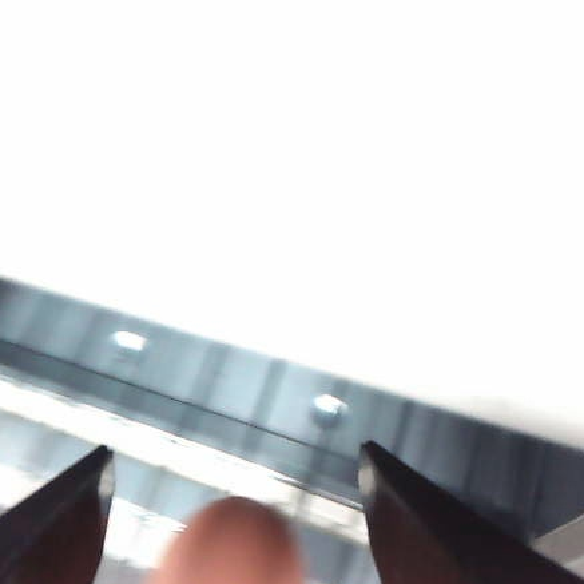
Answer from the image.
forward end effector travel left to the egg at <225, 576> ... 2.0 cm
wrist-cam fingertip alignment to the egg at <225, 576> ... left: 0.4 cm and down: 4.9 cm
